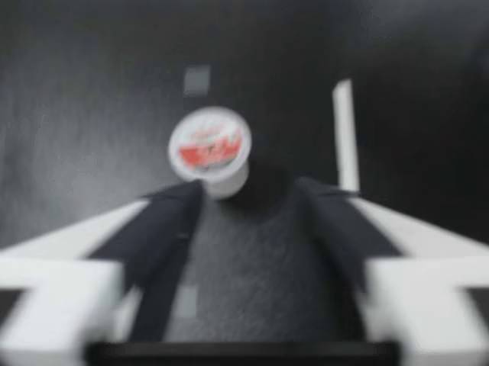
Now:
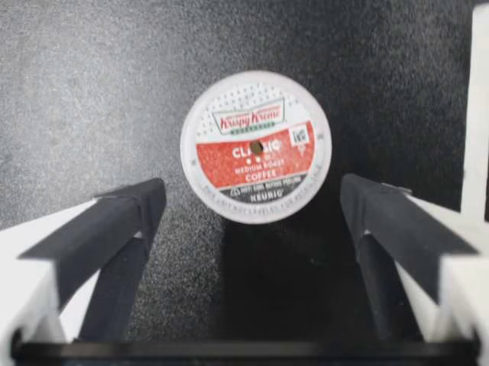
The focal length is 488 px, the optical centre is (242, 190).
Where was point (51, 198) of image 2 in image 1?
[93, 203]
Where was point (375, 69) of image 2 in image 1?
[282, 116]
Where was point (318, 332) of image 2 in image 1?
[259, 266]
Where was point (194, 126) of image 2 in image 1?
[177, 139]
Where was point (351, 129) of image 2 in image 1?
[271, 148]
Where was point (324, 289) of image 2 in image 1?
[261, 239]
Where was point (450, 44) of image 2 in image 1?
[322, 100]
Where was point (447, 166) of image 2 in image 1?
[328, 163]
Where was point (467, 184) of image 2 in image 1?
[341, 171]
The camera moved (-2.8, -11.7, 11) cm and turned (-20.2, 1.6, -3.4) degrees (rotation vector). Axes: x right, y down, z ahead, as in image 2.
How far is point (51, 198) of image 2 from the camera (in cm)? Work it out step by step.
Same point in image 1: (93, 203)
Lens distortion: small
With the camera's turn undone = (93, 203) rotated by (20.2, -1.6, 3.4) degrees = (73, 14)
Parallax in y = 14 − 198 = -184 px
Pixels from centre = 14 − 190 = -176 px
Depth = (focal length × move down − pixels from centre × move ahead) ÷ parallax = (488 × (-11.7) − (-176) × 11) ÷ (-184) = (-5709.6 − (-1936)) ÷ (-184) = -3773.6 ÷ (-184) = 20.5 cm
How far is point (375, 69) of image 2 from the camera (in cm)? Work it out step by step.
Same point in image 1: (282, 116)
Lens distortion: small
With the camera's turn undone = (282, 116) rotated by (20.2, -1.6, 3.4) degrees = (283, -75)
Parallax in y = -75 − 69 = -144 px
Pixels from centre = -75 − 190 = -265 px
Depth = (focal length × move down − pixels from centre × move ahead) ÷ parallax = (488 × (-11.7) − (-265) × 11) ÷ (-144) = (-5709.6 − (-2915)) ÷ (-144) = -2794.6 ÷ (-144) = 19.4 cm
